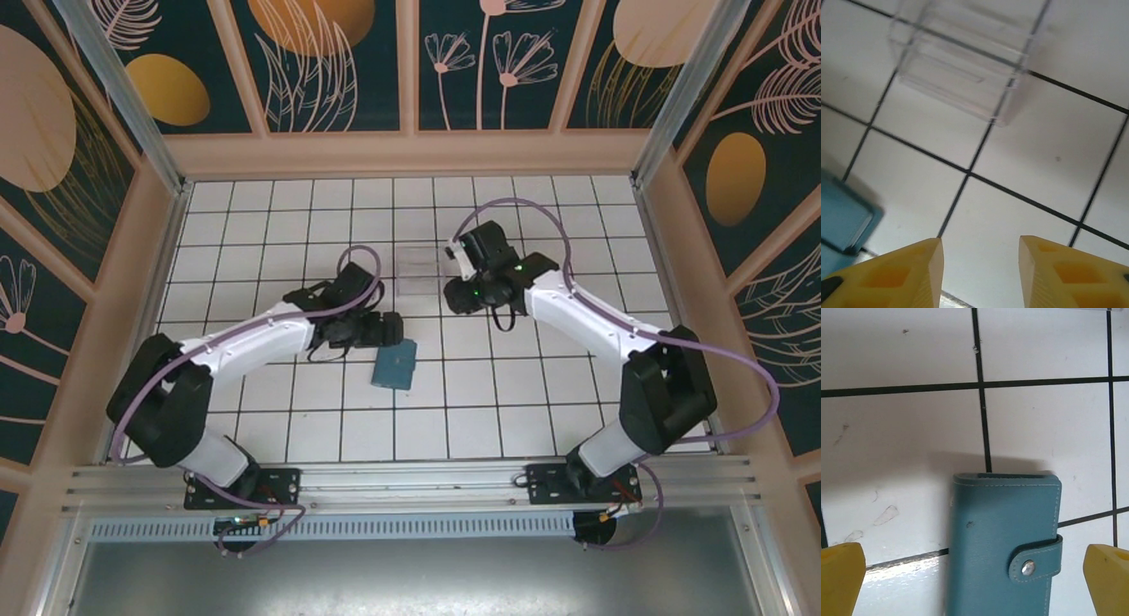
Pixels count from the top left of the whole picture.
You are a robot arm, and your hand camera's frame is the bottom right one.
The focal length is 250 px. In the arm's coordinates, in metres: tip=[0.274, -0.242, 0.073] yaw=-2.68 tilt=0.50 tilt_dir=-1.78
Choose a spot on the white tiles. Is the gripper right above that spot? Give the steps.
White tiles: at (895, 436)
Spot straight below the gripper: (939, 511)
Gap right in the picture ≈ -0.026 m
Gap up in the picture ≈ 0.045 m
Picture right, in the arm's axes = (cos(yaw), sin(yaw)) = (cos(-2.68), sin(-2.68)) = (-0.895, -0.445)
Picture up, in the arm's axes = (-sin(yaw), cos(yaw)) = (0.445, -0.895)
Move = gap right × picture right + gap up × picture up = -0.026 × (-0.895, -0.445) + 0.045 × (0.445, -0.895) = (0.043, -0.029) m
New position = tip + move = (0.274, -0.242) + (0.043, -0.029) = (0.317, -0.271) m
Distance to move = √(0.043² + (-0.029)²) = 0.052 m
Lined up (within 0.02 m)? 0.052 ≥ 0.02, so no
